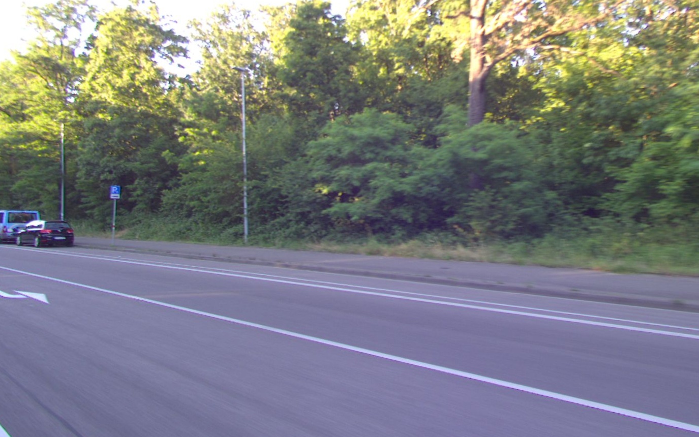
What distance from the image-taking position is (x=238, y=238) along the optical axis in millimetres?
26991

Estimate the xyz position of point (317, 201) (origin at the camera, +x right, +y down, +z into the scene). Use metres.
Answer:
(-1.32, -0.69, 21.97)

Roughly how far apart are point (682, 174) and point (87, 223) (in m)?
41.0

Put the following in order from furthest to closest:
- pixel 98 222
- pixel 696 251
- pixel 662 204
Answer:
pixel 98 222
pixel 662 204
pixel 696 251

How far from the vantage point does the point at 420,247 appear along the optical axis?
18.2 meters

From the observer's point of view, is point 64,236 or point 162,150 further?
point 162,150

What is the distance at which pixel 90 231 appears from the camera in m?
39.5

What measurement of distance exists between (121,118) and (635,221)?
31.7 m

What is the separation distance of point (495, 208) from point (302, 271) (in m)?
7.36

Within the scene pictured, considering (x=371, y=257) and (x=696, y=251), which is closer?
(x=696, y=251)

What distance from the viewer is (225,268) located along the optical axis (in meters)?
17.2

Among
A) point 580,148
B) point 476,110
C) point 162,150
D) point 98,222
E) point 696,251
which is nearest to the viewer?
point 696,251

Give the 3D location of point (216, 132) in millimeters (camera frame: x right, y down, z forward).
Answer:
(-7328, -4652, 28872)

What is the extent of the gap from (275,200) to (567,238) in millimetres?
14867

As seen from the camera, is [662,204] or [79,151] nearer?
[662,204]

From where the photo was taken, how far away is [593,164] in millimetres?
20631

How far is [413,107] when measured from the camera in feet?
101

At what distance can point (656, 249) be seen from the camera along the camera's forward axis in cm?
1396

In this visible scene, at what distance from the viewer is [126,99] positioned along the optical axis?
35.5 metres

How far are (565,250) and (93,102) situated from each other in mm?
34837

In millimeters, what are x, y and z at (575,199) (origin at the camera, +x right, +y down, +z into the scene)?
(9877, -782, 21337)

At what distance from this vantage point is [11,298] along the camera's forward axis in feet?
32.6

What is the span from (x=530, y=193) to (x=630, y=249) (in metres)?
4.40
